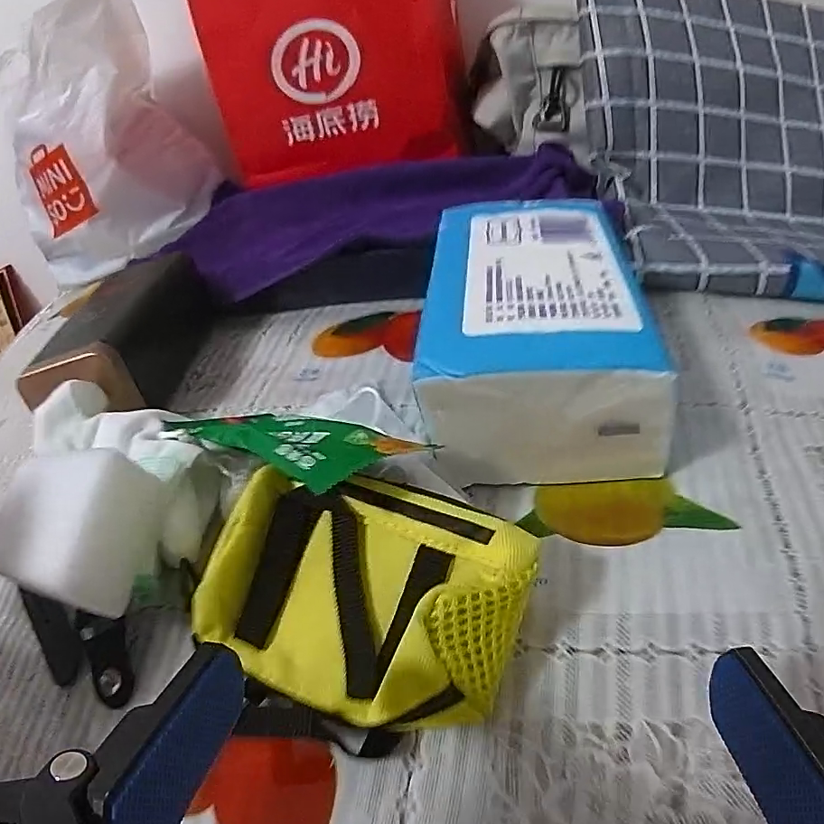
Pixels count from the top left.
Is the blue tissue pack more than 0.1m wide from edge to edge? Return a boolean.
false
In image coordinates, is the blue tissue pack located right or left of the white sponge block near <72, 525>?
right
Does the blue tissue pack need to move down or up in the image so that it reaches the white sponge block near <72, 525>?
down
